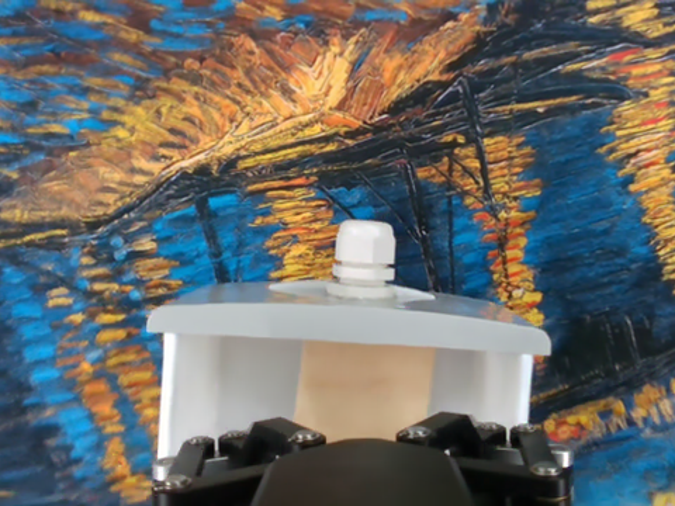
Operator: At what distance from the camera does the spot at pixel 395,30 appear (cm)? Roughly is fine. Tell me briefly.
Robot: In this image, the depth of the spot at pixel 395,30 is roughly 43 centimetres.
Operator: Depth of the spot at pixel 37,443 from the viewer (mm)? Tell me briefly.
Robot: The z-distance from the camera to the spot at pixel 37,443 is 463 millimetres.
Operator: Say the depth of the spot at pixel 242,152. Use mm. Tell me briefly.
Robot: The range from the camera to the spot at pixel 242,152 is 442 millimetres.
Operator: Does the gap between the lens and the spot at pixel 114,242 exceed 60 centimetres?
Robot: No
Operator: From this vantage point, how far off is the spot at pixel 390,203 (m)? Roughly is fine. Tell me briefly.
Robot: In this image, the depth of the spot at pixel 390,203 is roughly 0.44 metres.
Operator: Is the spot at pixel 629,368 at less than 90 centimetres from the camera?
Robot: Yes
